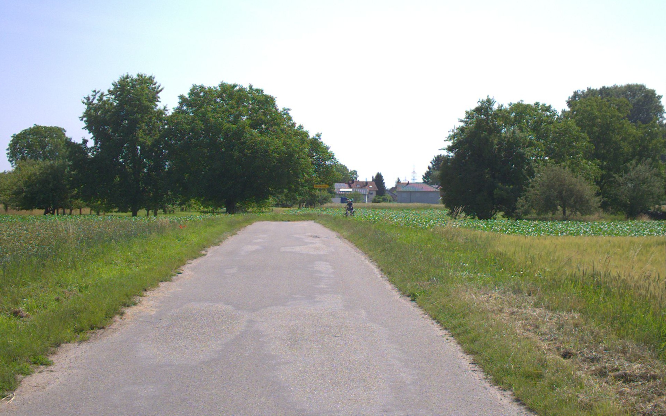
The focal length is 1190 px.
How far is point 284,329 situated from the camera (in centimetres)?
1244

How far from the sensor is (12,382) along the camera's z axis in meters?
8.88

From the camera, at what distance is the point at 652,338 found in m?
10.4

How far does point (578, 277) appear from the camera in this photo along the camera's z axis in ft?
50.3

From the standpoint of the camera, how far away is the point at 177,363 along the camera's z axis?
10192 mm

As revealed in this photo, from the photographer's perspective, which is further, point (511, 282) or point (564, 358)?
point (511, 282)

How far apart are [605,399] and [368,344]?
3.79m

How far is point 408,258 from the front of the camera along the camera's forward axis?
22226 millimetres

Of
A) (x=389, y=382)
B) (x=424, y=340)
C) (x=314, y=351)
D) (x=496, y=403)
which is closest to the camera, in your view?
(x=496, y=403)

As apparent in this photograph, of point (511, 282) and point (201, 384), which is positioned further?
point (511, 282)

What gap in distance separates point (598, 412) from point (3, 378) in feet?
14.6

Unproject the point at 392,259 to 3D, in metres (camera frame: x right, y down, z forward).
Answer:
(1.21, 1.08, 23.45)

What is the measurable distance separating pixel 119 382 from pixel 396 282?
1045cm

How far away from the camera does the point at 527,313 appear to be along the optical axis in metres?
13.1

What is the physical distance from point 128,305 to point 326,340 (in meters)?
3.87

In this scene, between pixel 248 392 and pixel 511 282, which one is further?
pixel 511 282

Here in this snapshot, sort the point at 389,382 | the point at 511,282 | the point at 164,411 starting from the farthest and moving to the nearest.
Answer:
the point at 511,282, the point at 389,382, the point at 164,411

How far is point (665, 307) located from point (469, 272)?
5255mm

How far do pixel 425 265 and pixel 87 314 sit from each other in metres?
7.95

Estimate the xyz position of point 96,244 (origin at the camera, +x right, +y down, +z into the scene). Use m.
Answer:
(-4.67, 0.81, 23.66)

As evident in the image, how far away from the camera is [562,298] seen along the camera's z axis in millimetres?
13514

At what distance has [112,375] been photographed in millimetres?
9523

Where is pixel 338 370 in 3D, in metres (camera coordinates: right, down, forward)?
(0.06, 1.37, 9.85)
